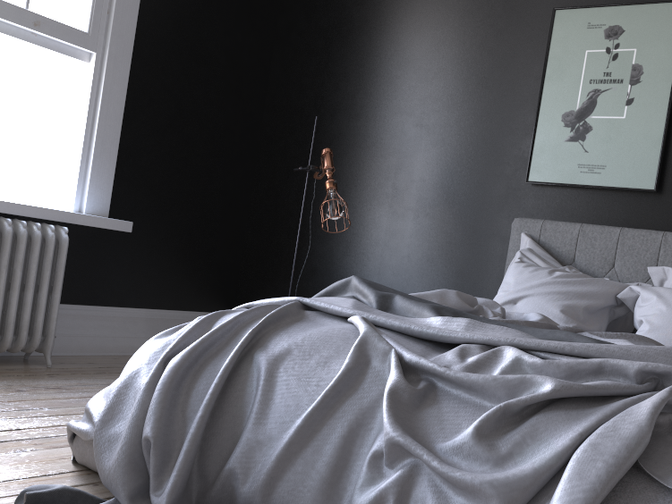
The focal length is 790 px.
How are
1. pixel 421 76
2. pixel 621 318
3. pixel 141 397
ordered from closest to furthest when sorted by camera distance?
pixel 141 397
pixel 621 318
pixel 421 76

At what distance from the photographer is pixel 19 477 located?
2603mm

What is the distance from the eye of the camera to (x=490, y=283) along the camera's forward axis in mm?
4979

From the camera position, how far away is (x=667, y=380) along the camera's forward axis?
6.34 ft

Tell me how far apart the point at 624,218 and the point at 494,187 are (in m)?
0.86

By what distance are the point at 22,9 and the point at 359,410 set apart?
351cm

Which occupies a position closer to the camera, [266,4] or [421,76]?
[421,76]

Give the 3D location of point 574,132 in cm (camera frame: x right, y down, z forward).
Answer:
(141, -71, 471)

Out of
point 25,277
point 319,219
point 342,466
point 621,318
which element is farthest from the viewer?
point 319,219

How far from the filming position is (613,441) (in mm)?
1732

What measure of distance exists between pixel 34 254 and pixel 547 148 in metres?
3.04

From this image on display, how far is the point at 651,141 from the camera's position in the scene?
4426 mm

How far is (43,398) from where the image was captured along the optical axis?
150 inches

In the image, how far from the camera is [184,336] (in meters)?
2.61

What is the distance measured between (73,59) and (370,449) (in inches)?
148

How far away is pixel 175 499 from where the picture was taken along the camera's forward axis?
2.16 metres

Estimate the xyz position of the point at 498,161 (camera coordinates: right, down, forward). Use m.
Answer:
(1.03, -0.57, 5.04)

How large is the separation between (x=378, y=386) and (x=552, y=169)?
2957 mm

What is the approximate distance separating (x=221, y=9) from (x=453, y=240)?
95.3 inches

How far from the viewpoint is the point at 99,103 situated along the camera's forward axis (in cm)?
499

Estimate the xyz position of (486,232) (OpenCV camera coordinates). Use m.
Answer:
(0.96, -0.12, 5.04)

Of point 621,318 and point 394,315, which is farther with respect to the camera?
point 621,318

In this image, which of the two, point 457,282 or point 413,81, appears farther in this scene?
point 413,81
